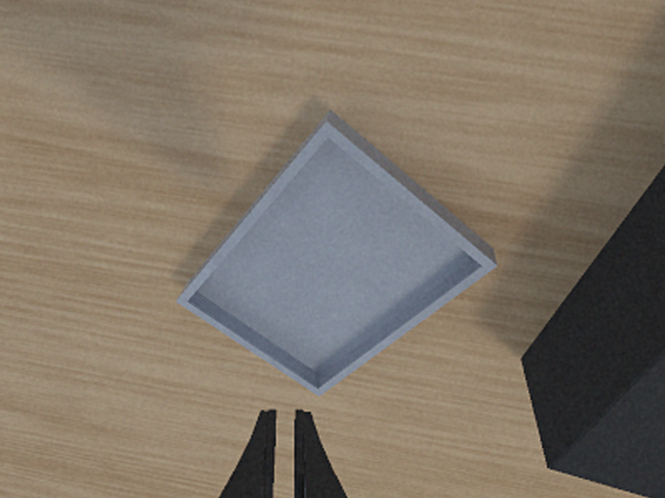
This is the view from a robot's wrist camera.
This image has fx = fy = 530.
Prompt: What distance separates pixel (158,4) from the tray at (334,261)? Tell me briefly.
Response: ~11.6 cm

Prompt: What's the depth of pixel (655,133) in this frame? Tell me briefly.
Response: It's 19.1 cm away.

Prompt: Is pixel (401,399) nearer to the camera than the tray at (334,261), or the other way round? Tell me briefly.
Response: The tray at (334,261), it seems.

Prompt: Quick one: depth of pixel (158,4)? Tell me briefly.
Response: Approximately 18.3 cm.

Prompt: Depth to pixel (620,178), please. Tell me briefly.
Response: It's 20.0 cm away.

Prompt: What's the 3D distance pixel (655,133) to pixel (401,399)? Tell me briefly.
Response: It's about 16.0 cm.

Prompt: Give me the depth of pixel (659,37). Tell me briefly.
Response: That's 17.6 cm.

Prompt: Pixel (198,24) is how far from the camera? Tell me briefly.
Response: That's 18.6 cm.

